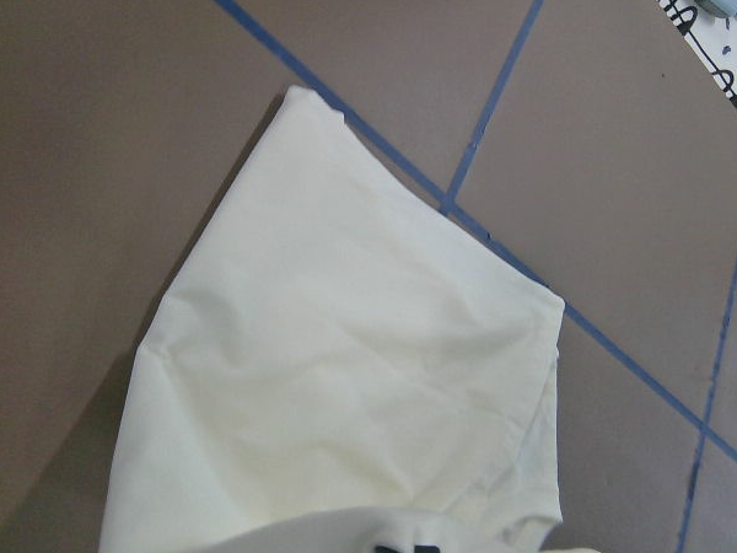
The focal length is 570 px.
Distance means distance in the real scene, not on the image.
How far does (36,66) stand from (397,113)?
0.802ft

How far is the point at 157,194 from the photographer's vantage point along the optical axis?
1.120 feet

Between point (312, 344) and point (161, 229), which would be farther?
point (312, 344)

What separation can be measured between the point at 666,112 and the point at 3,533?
727 millimetres

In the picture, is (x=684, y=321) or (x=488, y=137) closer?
(x=488, y=137)

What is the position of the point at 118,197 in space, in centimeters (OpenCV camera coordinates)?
(-14.4, -4.6, 32.9)

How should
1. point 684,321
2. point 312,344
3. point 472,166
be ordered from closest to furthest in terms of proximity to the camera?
1. point 312,344
2. point 472,166
3. point 684,321

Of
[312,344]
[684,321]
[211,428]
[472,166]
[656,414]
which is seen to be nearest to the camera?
[211,428]

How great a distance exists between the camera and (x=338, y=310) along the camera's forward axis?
1.280ft

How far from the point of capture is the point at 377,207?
0.415m

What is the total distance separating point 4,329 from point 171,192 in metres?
0.116

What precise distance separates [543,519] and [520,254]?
0.225 metres

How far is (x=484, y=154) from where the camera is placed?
494 millimetres

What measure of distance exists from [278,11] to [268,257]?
0.569 feet

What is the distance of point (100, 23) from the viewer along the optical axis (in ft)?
1.081

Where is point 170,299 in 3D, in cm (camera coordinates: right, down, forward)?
(-11.5, 1.3, 33.2)

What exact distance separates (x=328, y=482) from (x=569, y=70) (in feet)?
1.480

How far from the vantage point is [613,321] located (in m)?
0.580

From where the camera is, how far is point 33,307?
30.4cm

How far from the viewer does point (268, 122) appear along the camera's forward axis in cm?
38.5

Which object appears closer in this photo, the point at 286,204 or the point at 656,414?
the point at 286,204

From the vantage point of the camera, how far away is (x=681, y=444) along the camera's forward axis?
2.075 feet

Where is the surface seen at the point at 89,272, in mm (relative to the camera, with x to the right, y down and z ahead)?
(-156, -2, 319)
